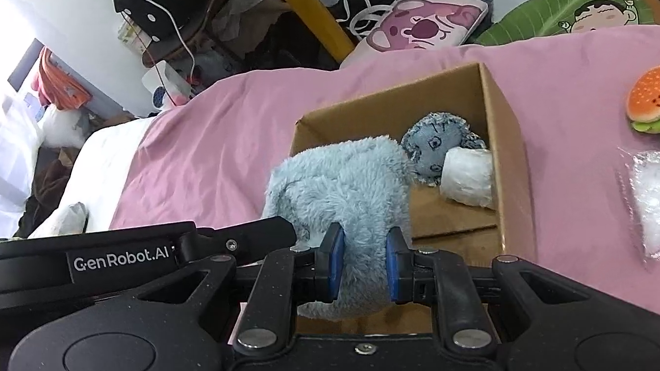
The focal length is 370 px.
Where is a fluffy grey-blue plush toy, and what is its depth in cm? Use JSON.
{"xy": [345, 193], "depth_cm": 14.0}
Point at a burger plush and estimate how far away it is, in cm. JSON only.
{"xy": [658, 106], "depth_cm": 18.2}
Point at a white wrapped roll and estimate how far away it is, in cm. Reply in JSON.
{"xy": [468, 176], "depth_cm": 22.4}
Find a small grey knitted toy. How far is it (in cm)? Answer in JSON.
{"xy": [433, 140], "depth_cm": 24.5}
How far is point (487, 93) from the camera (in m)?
0.19
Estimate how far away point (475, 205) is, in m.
0.24
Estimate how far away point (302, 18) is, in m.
0.88
